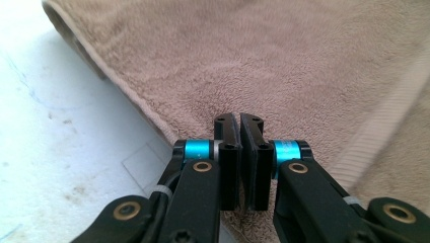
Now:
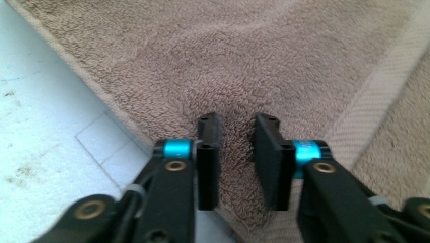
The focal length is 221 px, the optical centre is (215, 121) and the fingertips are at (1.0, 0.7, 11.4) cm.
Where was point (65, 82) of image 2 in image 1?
[113, 114]
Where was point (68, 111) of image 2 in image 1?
[116, 140]
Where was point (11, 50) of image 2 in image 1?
[69, 83]
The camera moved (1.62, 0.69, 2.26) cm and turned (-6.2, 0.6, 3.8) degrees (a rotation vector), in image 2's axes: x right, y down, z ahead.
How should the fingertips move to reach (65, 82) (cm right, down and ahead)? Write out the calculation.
Same point in image 1: (113, 114)
Lens distortion: small
Without the rotation = (113, 114) rotated by (6.2, -0.6, -3.8) degrees = (108, 97)
Parallax in x = 108 - 65 = 43 px
Pixels from centre = 108 - 215 = -107 px
Depth = (focal length * move right - pixels from centre * move ahead) / parallax = (221 * 1.62 - (-107) * 2.26) / 43 = (358.02 - (-241.82)) / 43 = 599.84 / 43 = 13.9 cm
Right of the camera = (x - centre x) * depth / focal length = (65 - 215) * 13.9 / 221 = -9.4 cm
Down from the camera = (y - centre y) * depth / focal length = (82 - 121) * 13.9 / 221 = -2.5 cm
Offset = (right, down, depth) - fingertips = (-9.4, -2.5, 13.9) - (1.0, 0.7, 11.4) = (-10.4, -3.2, 2.5) cm
Would closing now pinch that exact spot? no
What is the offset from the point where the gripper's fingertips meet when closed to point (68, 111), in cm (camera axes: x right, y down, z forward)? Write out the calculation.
Same point in image 1: (116, 140)
Lens distortion: small
Without the rotation = (116, 140) rotated by (6.2, -0.6, -3.8) degrees = (114, 123)
Parallax in x = 114 - 68 = 46 px
Pixels from centre = 114 - 215 = -101 px
Depth = (focal length * move right - pixels from centre * move ahead) / parallax = (221 * 1.62 - (-101) * 2.26) / 46 = (358.02 - (-228.26)) / 46 = 586.28 / 46 = 12.7 cm
Right of the camera = (x - centre x) * depth / focal length = (68 - 215) * 12.7 / 221 = -8.4 cm
Down from the camera = (y - centre y) * depth / focal length = (111 - 121) * 12.7 / 221 = -0.6 cm
Offset = (right, down, depth) - fingertips = (-8.4, -0.6, 12.7) - (1.0, 0.7, 11.4) = (-9.4, -1.3, 1.3) cm
Would closing now pinch that exact spot? no
